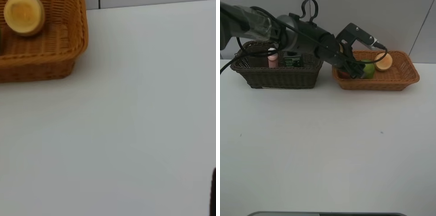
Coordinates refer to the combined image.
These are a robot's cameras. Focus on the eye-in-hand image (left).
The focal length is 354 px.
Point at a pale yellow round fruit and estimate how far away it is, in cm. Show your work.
Position in the image: (25, 13)
Edges: (4, 17), (44, 11)
Apparent size = √((44 - 4)² + (17 - 11)²) = 40 px
Actual size ≈ 6.4 cm
Distance = focal length × actual size / apparent size = 354 × 6.4 / 40 = 56.6 cm
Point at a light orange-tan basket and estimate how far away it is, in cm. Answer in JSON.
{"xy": [68, 43], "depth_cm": 58.9}
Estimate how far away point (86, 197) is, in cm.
40.8
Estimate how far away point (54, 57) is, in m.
0.484
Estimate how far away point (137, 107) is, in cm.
49.7
